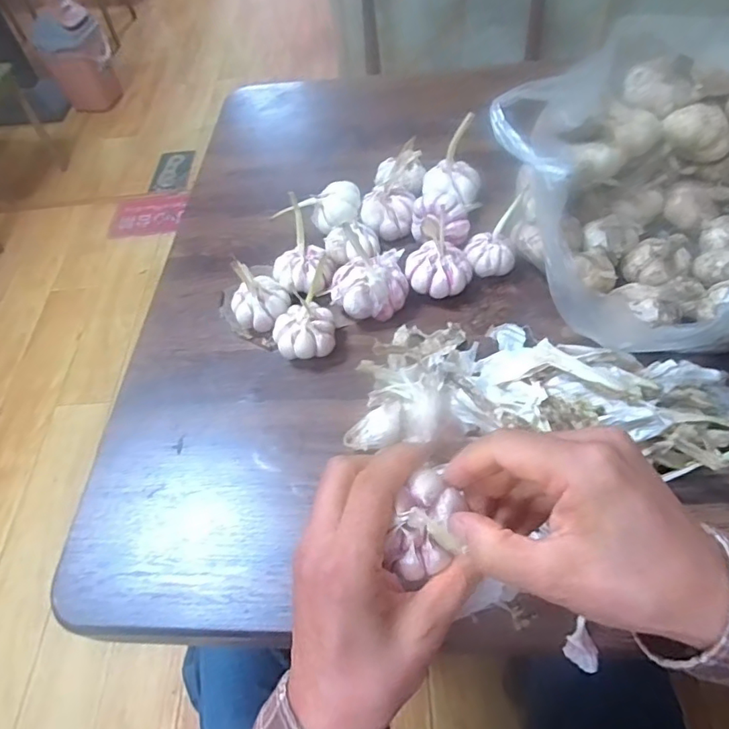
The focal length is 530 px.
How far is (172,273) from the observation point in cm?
53.9

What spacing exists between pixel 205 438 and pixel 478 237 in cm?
29.3

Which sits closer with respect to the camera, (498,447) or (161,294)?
(498,447)

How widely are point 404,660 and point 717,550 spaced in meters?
0.141

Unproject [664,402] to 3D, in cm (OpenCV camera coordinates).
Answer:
(21.0, 2.6, 37.1)

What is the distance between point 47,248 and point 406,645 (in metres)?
1.917

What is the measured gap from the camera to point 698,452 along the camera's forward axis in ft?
1.103

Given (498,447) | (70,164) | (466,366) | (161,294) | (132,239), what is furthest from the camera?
(70,164)

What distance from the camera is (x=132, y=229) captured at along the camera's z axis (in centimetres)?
176.8

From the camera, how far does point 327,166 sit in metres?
0.614

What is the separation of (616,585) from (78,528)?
0.363 m

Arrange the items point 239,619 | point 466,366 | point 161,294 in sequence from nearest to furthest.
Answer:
1. point 239,619
2. point 466,366
3. point 161,294

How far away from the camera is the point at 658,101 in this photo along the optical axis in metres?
0.459

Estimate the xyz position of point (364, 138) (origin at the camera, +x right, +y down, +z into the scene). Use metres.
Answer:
(0.000, -0.272, 0.641)

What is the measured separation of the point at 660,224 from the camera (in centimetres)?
49.3

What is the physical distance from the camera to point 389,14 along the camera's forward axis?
1.209 m

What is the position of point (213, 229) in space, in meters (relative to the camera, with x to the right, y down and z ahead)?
(-0.161, -0.144, 0.568)

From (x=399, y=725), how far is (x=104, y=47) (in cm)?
274.5

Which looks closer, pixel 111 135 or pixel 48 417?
pixel 48 417

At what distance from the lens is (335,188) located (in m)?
0.522

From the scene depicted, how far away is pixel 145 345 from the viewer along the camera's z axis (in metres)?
0.485

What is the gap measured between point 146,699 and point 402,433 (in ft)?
2.970

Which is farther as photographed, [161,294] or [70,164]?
[70,164]
